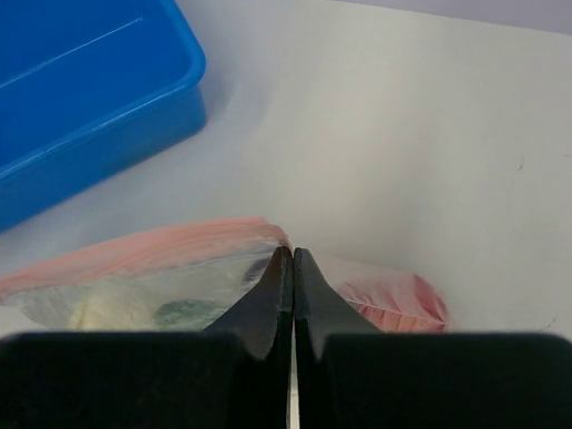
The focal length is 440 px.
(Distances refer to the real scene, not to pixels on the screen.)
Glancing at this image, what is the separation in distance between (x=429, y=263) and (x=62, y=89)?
22.83 inches

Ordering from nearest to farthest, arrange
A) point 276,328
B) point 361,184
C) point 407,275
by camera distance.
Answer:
point 276,328 < point 407,275 < point 361,184

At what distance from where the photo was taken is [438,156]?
533 millimetres

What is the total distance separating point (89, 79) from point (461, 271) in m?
0.587

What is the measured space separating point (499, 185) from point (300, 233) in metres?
0.244

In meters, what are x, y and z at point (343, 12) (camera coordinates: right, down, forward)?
(0.086, -0.302, 0.638)

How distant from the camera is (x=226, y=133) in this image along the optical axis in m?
0.587

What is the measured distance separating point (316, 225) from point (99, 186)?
0.296m

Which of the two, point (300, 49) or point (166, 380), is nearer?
point (166, 380)

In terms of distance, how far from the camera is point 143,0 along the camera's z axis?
648 mm

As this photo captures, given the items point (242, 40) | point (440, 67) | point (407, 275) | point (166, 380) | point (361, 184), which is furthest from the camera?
point (242, 40)

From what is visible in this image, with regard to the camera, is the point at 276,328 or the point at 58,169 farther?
the point at 58,169

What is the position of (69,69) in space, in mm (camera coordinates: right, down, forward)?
(-334, -224, 667)

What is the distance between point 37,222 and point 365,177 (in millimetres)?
431

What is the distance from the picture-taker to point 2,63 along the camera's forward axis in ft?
2.133

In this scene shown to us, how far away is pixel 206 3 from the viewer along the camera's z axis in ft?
2.239

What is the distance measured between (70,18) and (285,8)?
0.322m

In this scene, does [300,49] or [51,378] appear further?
[300,49]

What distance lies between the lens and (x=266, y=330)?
0.262 feet

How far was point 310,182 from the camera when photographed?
544mm

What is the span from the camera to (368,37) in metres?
0.614

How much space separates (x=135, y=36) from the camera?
673 millimetres

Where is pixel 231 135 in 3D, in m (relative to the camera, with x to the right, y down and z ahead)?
(-0.074, -0.106, 0.585)
